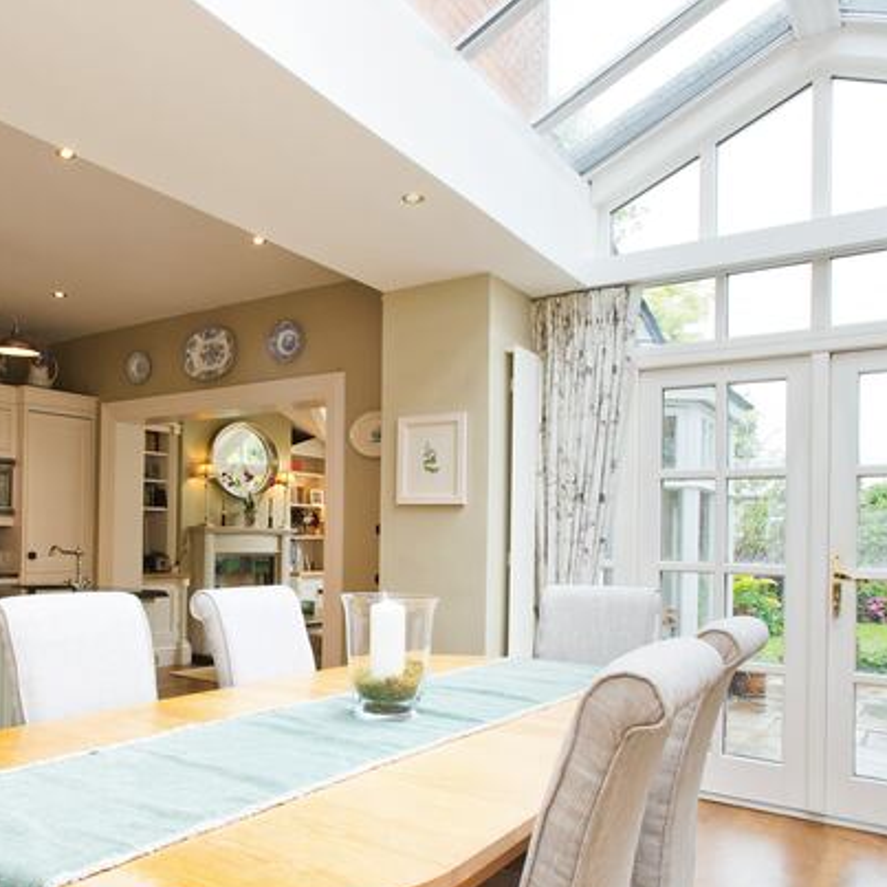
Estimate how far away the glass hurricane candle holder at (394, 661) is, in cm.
182.2
